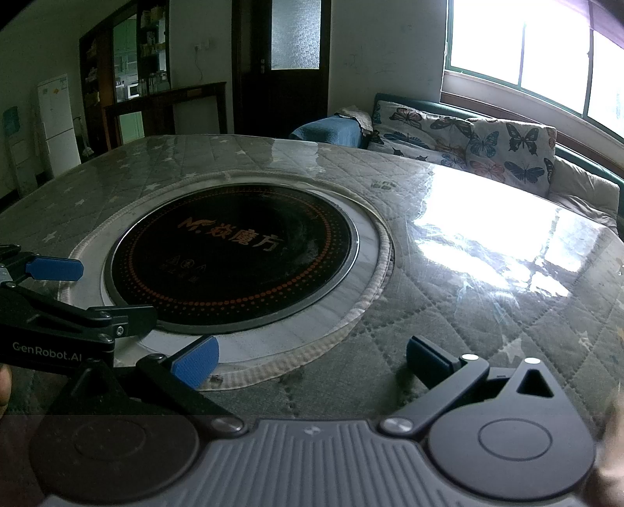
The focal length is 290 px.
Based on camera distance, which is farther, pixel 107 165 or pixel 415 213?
pixel 107 165

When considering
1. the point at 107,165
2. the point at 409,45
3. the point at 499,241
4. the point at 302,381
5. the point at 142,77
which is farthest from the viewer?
the point at 142,77

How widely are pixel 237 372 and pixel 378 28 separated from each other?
212.7cm

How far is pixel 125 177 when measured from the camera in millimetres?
395

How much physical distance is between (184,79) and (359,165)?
2.69 m

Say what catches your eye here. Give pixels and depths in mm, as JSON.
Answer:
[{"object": "glossy table cover", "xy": [487, 242], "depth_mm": 253}]

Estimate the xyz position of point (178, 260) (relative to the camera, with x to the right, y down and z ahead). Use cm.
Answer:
(-11.5, -0.9, 22.7)

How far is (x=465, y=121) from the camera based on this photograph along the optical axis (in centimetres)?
136.1

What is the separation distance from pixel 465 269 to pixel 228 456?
0.22 m

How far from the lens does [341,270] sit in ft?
0.71

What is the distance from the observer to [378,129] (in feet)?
5.11

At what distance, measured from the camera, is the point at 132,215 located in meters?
0.29

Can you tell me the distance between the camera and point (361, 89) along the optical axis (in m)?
1.69

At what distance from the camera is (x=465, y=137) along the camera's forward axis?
138.1 centimetres

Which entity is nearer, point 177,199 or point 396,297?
point 396,297

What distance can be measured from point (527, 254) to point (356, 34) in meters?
2.01

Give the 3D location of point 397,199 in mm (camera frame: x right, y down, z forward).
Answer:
(98, -84, 321)

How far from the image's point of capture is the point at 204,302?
0.19 metres
